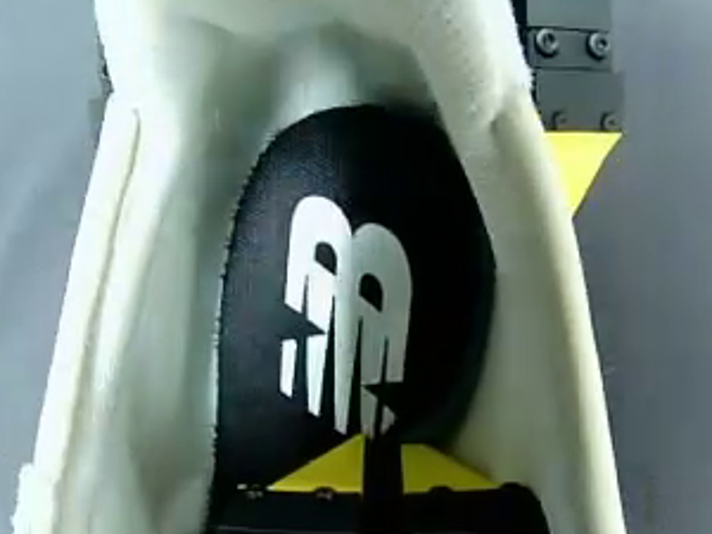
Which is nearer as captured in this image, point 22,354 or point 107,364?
point 107,364

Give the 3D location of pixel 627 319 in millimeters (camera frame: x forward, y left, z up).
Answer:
(133, -80, -16)

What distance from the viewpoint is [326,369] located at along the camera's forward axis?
11.3cm

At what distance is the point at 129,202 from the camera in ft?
0.230

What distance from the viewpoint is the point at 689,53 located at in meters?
0.144

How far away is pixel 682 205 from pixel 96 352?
0.162 m

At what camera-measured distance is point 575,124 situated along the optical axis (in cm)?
9.1

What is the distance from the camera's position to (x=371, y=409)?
11.4 centimetres

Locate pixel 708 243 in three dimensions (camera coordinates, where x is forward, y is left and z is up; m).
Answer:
(0.133, -0.113, 0.007)

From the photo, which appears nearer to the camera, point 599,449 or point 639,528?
point 599,449

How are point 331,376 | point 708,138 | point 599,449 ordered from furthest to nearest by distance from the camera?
point 708,138 > point 331,376 > point 599,449

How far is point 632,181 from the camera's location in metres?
0.139

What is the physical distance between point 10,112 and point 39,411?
0.126 metres

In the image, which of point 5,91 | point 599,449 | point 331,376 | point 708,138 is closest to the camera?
point 599,449

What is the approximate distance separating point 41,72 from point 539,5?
0.198 meters

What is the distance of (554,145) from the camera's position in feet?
0.307

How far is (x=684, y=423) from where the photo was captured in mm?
125

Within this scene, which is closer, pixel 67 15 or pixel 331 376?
pixel 331 376

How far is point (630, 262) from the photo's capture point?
0.135 metres

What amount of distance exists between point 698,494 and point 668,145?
0.379 ft

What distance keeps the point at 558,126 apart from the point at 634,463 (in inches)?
4.07

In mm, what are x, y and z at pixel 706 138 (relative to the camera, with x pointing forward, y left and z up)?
(138, -120, 43)

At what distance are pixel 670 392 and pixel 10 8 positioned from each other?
1.081 ft
